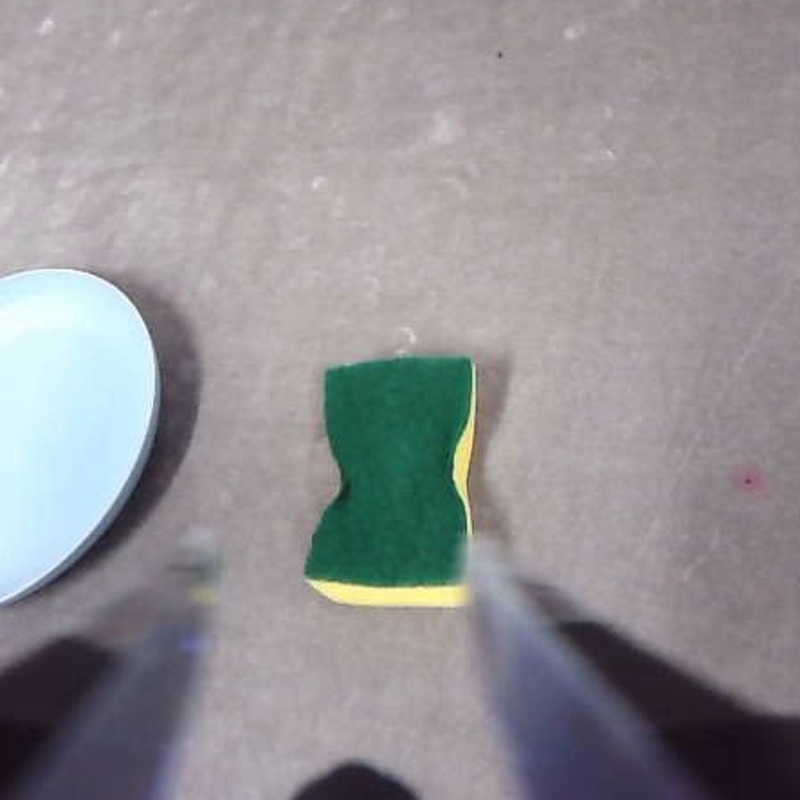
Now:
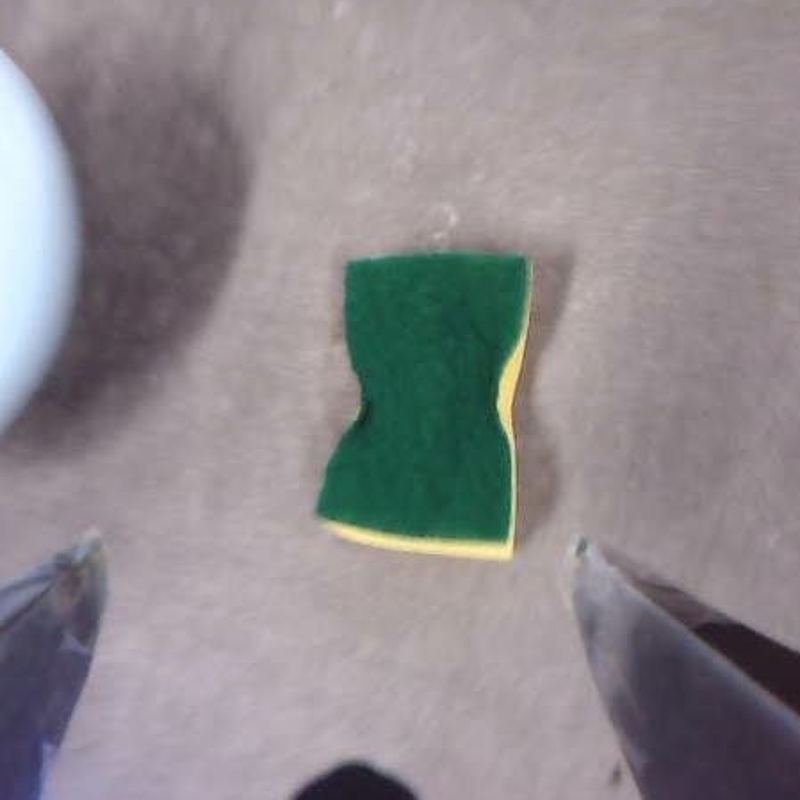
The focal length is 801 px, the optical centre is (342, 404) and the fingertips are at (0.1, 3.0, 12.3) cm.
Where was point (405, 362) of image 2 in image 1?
[375, 445]
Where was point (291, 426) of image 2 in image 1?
[281, 513]
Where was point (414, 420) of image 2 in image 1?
[385, 490]
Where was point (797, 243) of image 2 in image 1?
[683, 342]
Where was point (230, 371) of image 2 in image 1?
[228, 470]
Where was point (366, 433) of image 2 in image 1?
[345, 505]
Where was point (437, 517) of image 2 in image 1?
[406, 566]
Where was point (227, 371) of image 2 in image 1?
[225, 470]
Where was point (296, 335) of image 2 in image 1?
[285, 437]
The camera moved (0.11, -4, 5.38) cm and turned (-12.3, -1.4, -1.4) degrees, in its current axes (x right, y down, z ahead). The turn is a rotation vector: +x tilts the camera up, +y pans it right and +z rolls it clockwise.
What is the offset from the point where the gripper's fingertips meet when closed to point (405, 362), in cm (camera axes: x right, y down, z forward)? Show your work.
Match in image 1: (375, 445)
Lens distortion: small
Corrected for the turn = (375, 445) rotated by (12.3, 1.4, 1.4) degrees = (396, 273)
Parallax in y = 273 − 362 = -89 px
Pixels from centre = 273 − 404 = -131 px
Depth = (focal length × move down − pixels from centre × move ahead) ÷ parallax = (801 × (-4) − (-131) × 5.38) ÷ (-89) = (-3204 − (-704.78)) ÷ (-89) = -2499.22 ÷ (-89) = 28.1 cm
Right of the camera = (x − centre x) × depth ÷ focal length = (405 − 342) × 28.1 ÷ 801 = 2.2 cm
Down from the camera = (y − centre y) × depth ÷ focal length = (362 − 404) × 28.1 ÷ 801 = -1.5 cm
Offset = (right, down, depth) − fingertips = (2.2, -1.5, 28.1) − (0.1, 3.0, 12.3) = (2.1, -4.5, 15.8) cm
Between the fingers? no
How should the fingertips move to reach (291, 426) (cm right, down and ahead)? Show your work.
Match in image 1: (281, 513)
Lens distortion: small
Corrected for the turn = (281, 513) rotated by (12.3, 1.4, 1.4) degrees = (300, 339)
Parallax in y = 339 − 426 = -87 px
Pixels from centre = 339 − 404 = -65 px
Depth = (focal length × move down − pixels from centre × move ahead) ÷ parallax = (801 × (-4) − (-65) × 5.38) ÷ (-87) = (-3204 − (-349.7)) ÷ (-87) = -2854.3 ÷ (-87) = 32.8 cm
Right of the camera = (x − centre x) × depth ÷ focal length = (291 − 342) × 32.8 ÷ 801 = -2.1 cm
Down from the camera = (y − centre y) × depth ÷ focal length = (426 − 404) × 32.8 ÷ 801 = 0.9 cm
Offset = (right, down, depth) − fingertips = (-2.1, 0.9, 32.8) − (0.1, 3.0, 12.3) = (-2.2, -2.1, 20.5) cm
Between the fingers? no
